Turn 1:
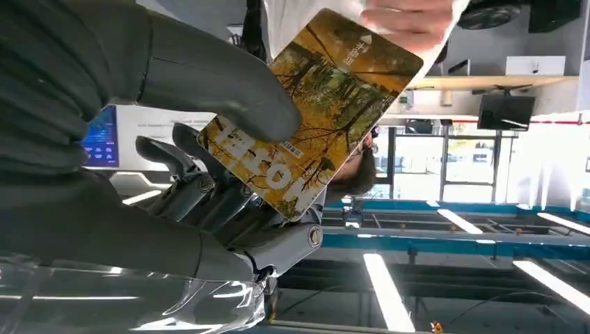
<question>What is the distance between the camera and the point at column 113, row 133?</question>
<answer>7.91 m</answer>
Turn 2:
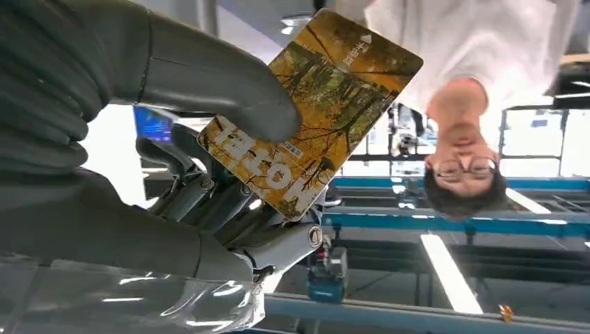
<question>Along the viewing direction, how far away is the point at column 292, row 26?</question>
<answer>3.61 m</answer>
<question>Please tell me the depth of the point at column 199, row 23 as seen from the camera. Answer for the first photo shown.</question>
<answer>3.23 m</answer>
